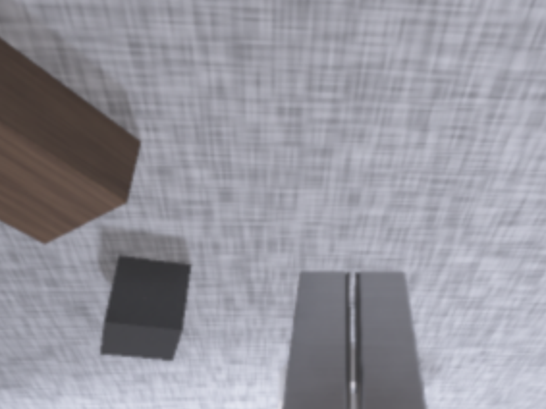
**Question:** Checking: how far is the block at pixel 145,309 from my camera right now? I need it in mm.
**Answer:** 340

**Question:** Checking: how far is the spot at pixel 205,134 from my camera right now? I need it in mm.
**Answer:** 275

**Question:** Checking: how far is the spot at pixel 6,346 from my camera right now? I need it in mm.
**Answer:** 448

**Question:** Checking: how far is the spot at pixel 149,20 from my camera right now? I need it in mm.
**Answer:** 228

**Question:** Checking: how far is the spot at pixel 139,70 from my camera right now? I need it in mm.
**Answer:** 247

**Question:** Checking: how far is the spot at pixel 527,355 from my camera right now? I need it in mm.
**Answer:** 456

